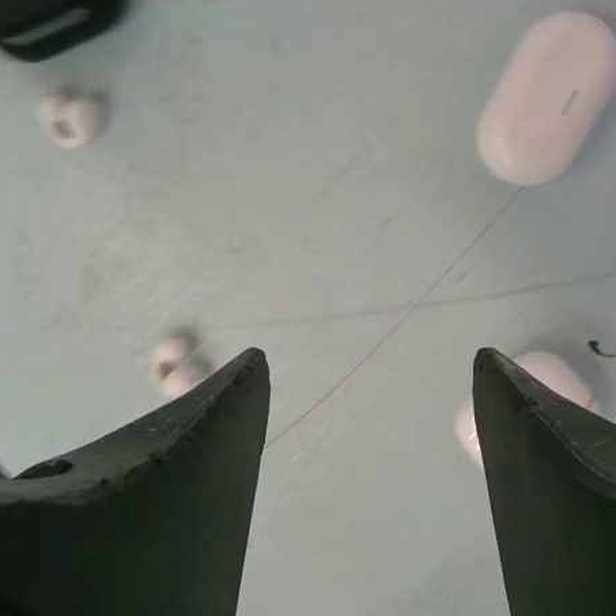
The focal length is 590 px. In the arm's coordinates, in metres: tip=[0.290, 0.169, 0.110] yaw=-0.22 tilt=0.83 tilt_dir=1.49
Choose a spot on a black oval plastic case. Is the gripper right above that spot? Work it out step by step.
Black oval plastic case: pixel (50, 3)
Going straight down, the gripper lands at: (407, 315)
Offset right in the picture ≈ -0.146 m
Offset up in the picture ≈ 0.132 m
Picture right, in the arm's axes = (cos(yaw), sin(yaw)) = (cos(-0.22), sin(-0.22)) = (0.976, -0.218)
Picture up, in the arm's axes = (-sin(yaw), cos(yaw)) = (0.218, 0.976)
Move = offset right · picture right + offset up · picture up = -0.146 · (0.976, -0.218) + 0.132 · (0.218, 0.976) = (-0.114, 0.161) m
New position = tip + move = (0.290, 0.169) + (-0.114, 0.161) = (0.176, 0.330) m
Distance to move = √((-0.114)² + 0.161²) = 0.197 m
Lined up (within 0.02 m)? 0.197 ≥ 0.02, so no
